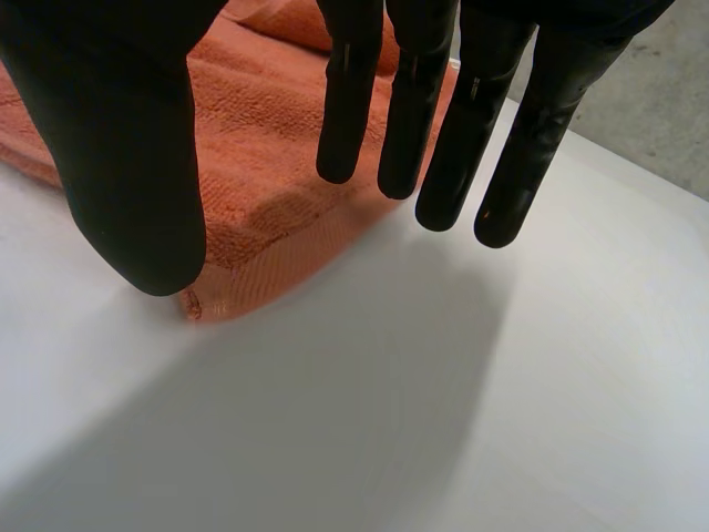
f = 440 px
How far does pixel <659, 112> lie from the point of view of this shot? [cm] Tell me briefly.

From the lens, pixel <659, 112> is about 51.1 cm away.

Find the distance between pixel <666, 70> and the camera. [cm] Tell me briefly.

The photo places pixel <666, 70> at a depth of 49.2 cm.

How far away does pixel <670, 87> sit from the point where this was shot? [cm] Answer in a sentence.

The estimated depth of pixel <670, 87> from the camera is 49.6 cm.

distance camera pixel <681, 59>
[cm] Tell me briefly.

The camera is separated from pixel <681, 59> by 48.3 cm.

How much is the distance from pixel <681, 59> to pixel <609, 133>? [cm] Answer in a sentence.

The actual distance between pixel <681, 59> and pixel <609, 133> is close to 9.9 cm.

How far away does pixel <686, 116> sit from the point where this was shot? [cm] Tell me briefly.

The camera sees pixel <686, 116> at a depth of 50.2 cm.

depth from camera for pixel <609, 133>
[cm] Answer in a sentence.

As far as I can tell, pixel <609, 133> is 54.1 cm from the camera.

